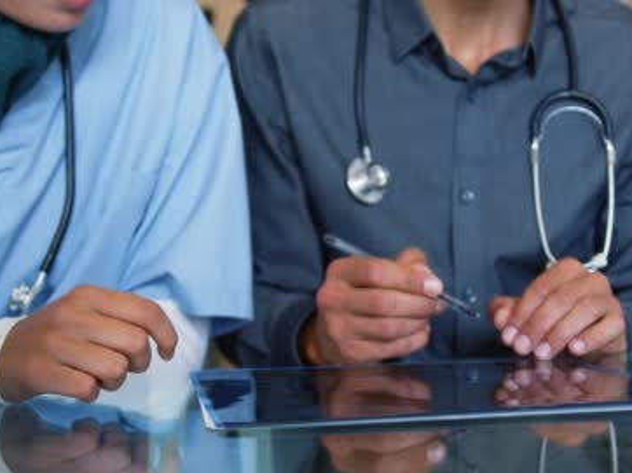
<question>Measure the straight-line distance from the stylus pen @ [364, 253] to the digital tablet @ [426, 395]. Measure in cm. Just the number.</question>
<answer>35.3</answer>
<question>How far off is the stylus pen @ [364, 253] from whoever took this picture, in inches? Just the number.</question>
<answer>54.5</answer>
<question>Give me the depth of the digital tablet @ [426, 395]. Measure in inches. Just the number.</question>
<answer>41.1</answer>
